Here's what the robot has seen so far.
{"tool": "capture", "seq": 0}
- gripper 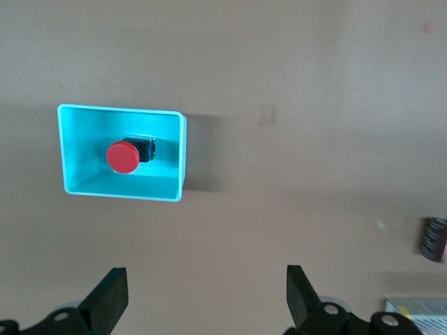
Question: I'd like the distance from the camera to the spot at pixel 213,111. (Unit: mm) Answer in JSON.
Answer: {"answer_mm": 376}

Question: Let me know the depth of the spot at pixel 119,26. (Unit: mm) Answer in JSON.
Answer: {"answer_mm": 348}

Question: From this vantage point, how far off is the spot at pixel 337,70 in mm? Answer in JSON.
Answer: {"answer_mm": 357}

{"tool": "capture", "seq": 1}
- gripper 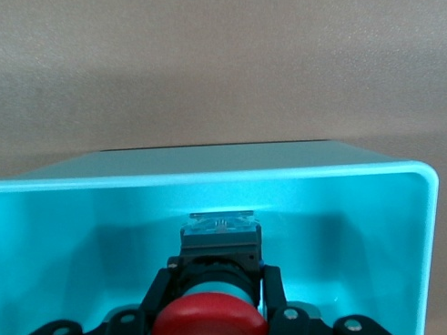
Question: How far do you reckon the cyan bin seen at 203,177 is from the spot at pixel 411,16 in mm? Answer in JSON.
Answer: {"answer_mm": 123}

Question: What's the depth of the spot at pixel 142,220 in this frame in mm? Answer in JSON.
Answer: {"answer_mm": 194}

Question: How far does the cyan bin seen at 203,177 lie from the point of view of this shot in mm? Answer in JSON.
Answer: {"answer_mm": 130}

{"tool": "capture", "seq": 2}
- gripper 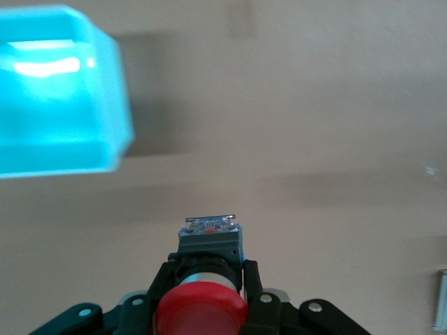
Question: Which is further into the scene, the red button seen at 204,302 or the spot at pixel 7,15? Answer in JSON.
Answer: {"answer": "spot at pixel 7,15"}

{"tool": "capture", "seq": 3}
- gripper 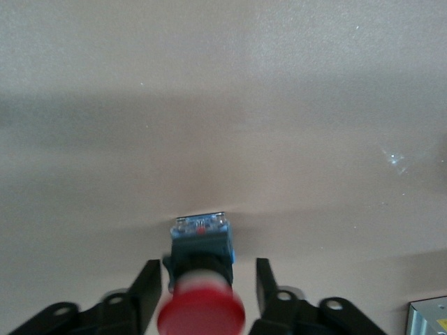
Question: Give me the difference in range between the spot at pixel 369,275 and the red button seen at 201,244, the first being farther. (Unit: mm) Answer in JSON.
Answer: {"answer_mm": 62}

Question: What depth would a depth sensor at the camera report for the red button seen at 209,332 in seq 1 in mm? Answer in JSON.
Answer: {"answer_mm": 110}

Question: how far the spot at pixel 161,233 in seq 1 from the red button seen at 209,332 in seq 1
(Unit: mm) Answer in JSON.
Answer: {"answer_mm": 93}

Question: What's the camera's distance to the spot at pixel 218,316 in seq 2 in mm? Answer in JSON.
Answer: {"answer_mm": 108}

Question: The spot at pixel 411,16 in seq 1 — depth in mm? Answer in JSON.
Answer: {"answer_mm": 157}

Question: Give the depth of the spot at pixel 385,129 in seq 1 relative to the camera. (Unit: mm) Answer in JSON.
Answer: {"answer_mm": 173}

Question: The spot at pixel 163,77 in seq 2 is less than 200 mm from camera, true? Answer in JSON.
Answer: {"answer": false}

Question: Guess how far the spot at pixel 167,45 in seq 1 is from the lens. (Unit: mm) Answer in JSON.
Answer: {"answer_mm": 164}

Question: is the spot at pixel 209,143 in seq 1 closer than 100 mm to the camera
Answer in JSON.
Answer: {"answer": false}

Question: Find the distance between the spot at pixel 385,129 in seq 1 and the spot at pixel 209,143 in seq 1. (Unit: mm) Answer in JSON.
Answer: {"answer_mm": 89}

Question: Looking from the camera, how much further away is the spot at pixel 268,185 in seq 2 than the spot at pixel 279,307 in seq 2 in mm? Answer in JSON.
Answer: {"answer_mm": 185}

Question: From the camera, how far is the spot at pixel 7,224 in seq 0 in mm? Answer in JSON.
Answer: {"answer_mm": 431}

